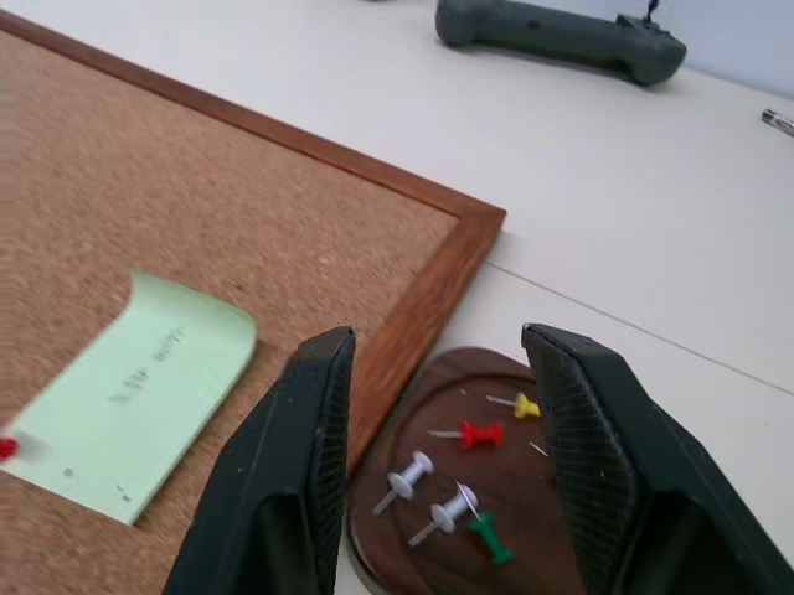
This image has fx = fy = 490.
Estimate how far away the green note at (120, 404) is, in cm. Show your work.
True size ≈ 7.4 cm
Opposite edges: (57, 493), (201, 294)
Size in the image = sqrt((201 - 57)^2 + (493 - 294)^2) = 246 px
Depth = focal length * true size / size in the image = 490 * 7.4 / 246 = 14.7 cm
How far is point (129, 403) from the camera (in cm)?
14.5
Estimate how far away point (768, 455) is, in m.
0.180
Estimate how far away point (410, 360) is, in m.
0.168
